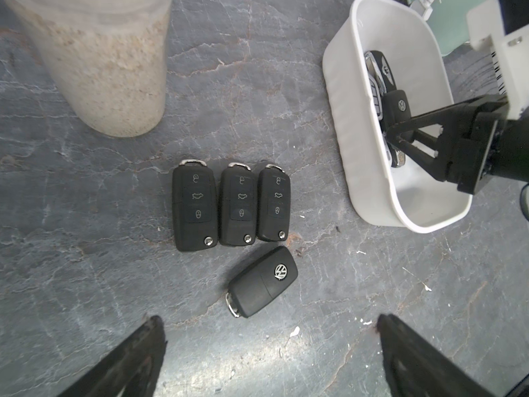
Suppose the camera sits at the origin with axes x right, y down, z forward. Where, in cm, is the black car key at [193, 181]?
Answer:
(-6.1, -1.2, 17.9)
